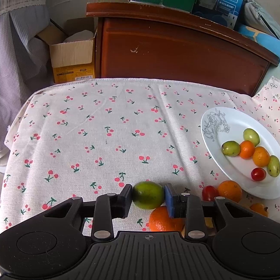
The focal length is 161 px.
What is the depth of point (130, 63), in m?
0.29
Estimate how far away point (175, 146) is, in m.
0.23
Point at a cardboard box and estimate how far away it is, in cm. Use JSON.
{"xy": [71, 58], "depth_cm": 35.0}
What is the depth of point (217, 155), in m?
0.21
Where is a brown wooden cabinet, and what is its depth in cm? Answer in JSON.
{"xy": [177, 49], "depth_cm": 28.3}
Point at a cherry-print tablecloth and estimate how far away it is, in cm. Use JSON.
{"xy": [106, 133], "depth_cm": 22.1}
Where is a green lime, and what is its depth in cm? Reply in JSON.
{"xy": [148, 195], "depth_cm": 14.0}
